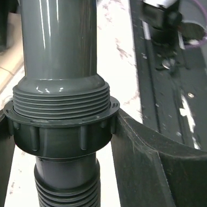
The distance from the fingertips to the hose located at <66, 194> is 5 centimetres.
